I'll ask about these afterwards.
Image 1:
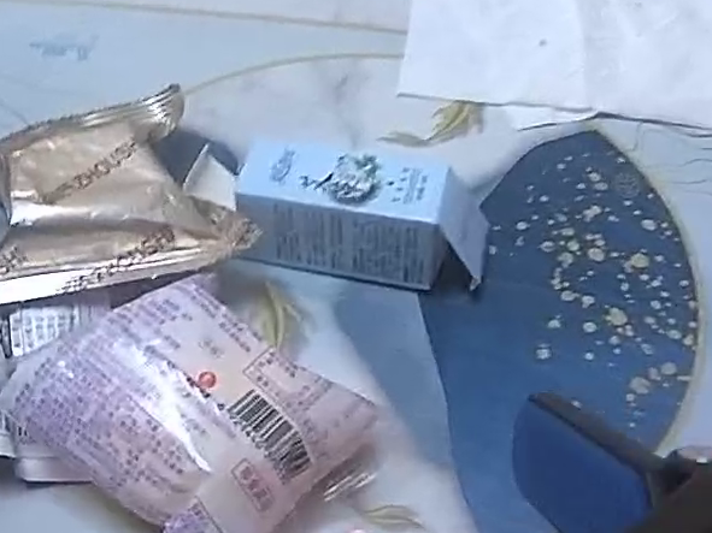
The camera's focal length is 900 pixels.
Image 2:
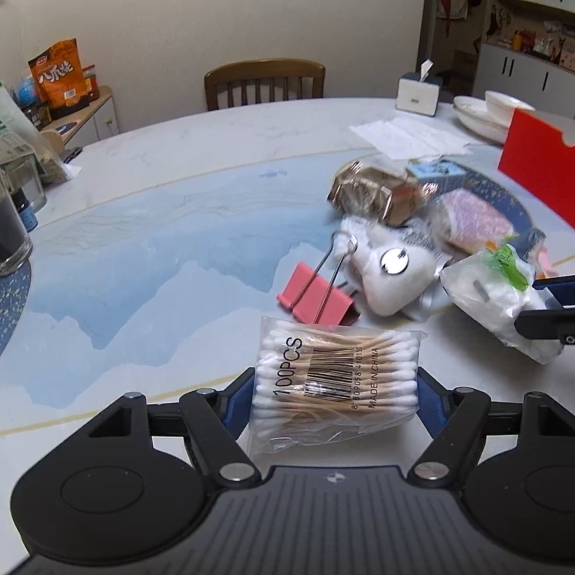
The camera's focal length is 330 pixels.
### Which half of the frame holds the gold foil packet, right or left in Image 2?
right

